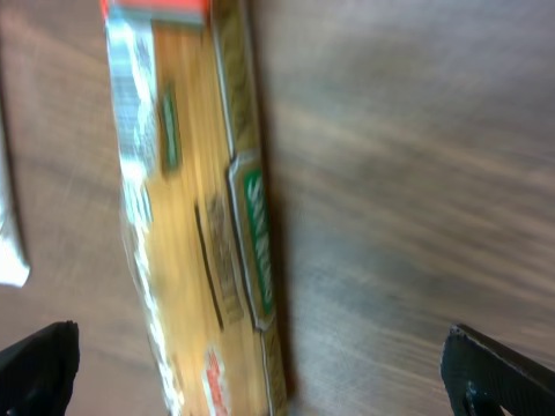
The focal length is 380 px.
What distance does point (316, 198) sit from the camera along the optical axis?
0.565 ft

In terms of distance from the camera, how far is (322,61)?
0.153m

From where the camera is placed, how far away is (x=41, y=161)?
0.211 metres

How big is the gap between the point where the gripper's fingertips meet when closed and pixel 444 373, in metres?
0.048

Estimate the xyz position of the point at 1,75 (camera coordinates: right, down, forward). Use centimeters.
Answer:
(-15.4, -7.4, 19.9)

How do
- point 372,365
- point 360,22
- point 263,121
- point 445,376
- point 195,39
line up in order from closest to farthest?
1. point 445,376
2. point 195,39
3. point 360,22
4. point 263,121
5. point 372,365

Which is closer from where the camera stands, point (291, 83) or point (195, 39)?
point (195, 39)

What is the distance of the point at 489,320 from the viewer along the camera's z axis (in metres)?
0.168

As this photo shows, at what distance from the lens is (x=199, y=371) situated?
0.156 meters

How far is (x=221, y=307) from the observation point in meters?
0.153

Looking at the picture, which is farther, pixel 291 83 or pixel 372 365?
pixel 372 365

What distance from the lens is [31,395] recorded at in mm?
76

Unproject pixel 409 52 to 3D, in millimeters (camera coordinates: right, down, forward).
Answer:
(50, -59, 143)

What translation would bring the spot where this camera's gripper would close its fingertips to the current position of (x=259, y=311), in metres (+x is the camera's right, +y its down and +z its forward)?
(-0.003, 0.012, 0.073)

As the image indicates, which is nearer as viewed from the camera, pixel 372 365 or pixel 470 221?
pixel 470 221

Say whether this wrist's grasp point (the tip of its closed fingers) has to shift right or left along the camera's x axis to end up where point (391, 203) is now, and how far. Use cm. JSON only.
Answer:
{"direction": "right", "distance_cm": 5.4}

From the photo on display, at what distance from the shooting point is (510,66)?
0.136 meters

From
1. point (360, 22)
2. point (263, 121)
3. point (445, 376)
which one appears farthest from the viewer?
point (263, 121)

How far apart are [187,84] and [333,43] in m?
0.062

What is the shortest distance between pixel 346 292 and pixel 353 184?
0.055 metres

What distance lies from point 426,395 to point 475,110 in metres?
0.138

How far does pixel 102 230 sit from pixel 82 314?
0.071m

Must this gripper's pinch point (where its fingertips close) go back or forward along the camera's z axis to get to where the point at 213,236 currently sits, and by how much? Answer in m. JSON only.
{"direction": "forward", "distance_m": 0.049}

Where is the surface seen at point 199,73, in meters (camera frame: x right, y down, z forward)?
(-0.027, -0.046, 0.127)

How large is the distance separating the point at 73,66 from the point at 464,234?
0.202m

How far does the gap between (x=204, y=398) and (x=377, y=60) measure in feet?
0.514

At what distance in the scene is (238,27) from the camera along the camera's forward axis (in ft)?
0.458
